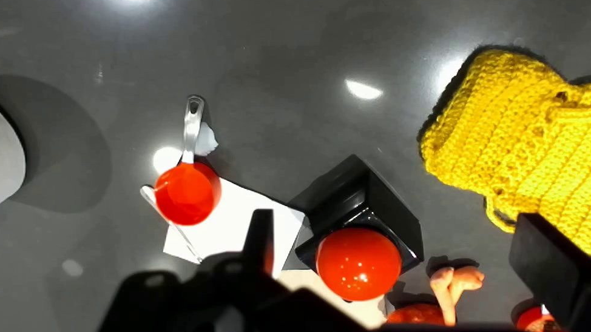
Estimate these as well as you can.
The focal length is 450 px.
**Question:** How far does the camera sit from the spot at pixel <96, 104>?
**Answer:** Somewhere near 20.6 in.

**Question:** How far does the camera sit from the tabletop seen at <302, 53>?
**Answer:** Somewhere near 18.0 in.

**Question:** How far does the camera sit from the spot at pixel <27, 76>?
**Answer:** Somewhere near 20.6 in.

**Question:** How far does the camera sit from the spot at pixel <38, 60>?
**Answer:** Somewhere near 20.1 in.

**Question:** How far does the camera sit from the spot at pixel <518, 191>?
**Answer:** Somewhere near 17.6 in.

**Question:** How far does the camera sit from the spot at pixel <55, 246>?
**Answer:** Somewhere near 25.2 in.

